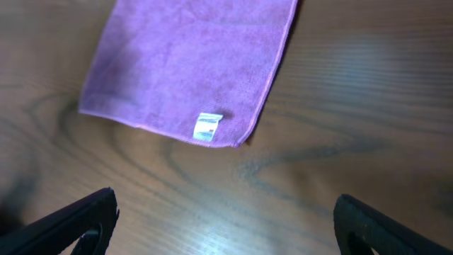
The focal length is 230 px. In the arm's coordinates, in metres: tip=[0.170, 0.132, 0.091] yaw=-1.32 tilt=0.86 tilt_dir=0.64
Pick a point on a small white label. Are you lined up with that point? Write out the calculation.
Small white label: pixel (208, 120)
Going straight down, the gripper lands at: (277, 211)
Offset right in the picture ≈ -0.057 m
Offset up in the picture ≈ 0.082 m
Picture right, in the arm's axes = (cos(yaw), sin(yaw)) = (cos(-1.32), sin(-1.32)) = (0.248, -0.969)
Picture up, in the arm's axes = (-sin(yaw), cos(yaw)) = (0.969, 0.248)
Move = offset right × picture right + offset up × picture up = -0.057 × (0.248, -0.969) + 0.082 × (0.969, 0.248) = (0.065, 0.076) m
Target = tip + move = (0.170, 0.132) + (0.065, 0.076) = (0.235, 0.208) m
Length of the move = √(0.065² + 0.076²) = 0.100 m
Lined up (within 0.02 m)? 0.100 ≥ 0.02, so no
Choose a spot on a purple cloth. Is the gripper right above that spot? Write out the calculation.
Purple cloth: pixel (187, 57)
Going straight down, the gripper lands at: (277, 211)
Offset right in the picture ≈ -0.089 m
Offset up in the picture ≈ 0.167 m
Picture right, in the arm's axes = (cos(yaw), sin(yaw)) = (cos(-1.32), sin(-1.32)) = (0.248, -0.969)
Picture up, in the arm's axes = (-sin(yaw), cos(yaw)) = (0.969, 0.248)
Move = offset right × picture right + offset up × picture up = -0.089 × (0.248, -0.969) + 0.167 × (0.969, 0.248) = (0.140, 0.128) m
Target = tip + move = (0.170, 0.132) + (0.140, 0.128) = (0.310, 0.260) m
Length of the move = √(0.140² + 0.128²) = 0.190 m
Lined up (within 0.02 m)? 0.190 ≥ 0.02, so no
